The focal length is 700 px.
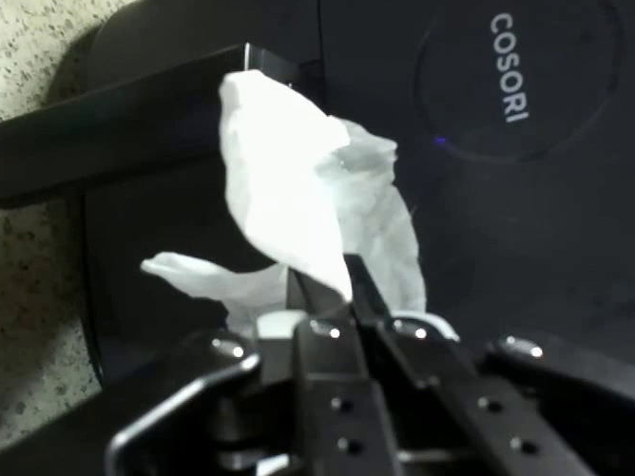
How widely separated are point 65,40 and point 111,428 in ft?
1.003

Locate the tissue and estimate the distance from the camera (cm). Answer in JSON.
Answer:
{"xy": [282, 167], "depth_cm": 16.0}

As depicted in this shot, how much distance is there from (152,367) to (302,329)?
29 millimetres

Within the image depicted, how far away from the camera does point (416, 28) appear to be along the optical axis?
0.241m

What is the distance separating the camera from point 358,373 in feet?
0.363

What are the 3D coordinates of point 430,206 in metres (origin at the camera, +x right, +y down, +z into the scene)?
(0.035, -0.010, 0.232)

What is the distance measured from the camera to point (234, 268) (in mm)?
266

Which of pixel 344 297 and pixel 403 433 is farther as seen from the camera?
pixel 344 297

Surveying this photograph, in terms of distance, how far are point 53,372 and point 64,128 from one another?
12.7 centimetres

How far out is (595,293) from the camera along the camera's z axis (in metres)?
0.212

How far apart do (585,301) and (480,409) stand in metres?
0.126

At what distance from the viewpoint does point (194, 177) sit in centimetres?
27.7

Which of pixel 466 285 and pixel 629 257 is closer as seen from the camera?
pixel 629 257

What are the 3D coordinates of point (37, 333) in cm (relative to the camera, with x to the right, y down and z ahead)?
(-12.8, 4.4, 30.4)

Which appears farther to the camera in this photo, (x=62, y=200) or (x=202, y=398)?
(x=62, y=200)

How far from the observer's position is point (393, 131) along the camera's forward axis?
0.240m

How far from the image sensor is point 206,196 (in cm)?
27.3

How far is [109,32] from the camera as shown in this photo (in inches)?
13.44
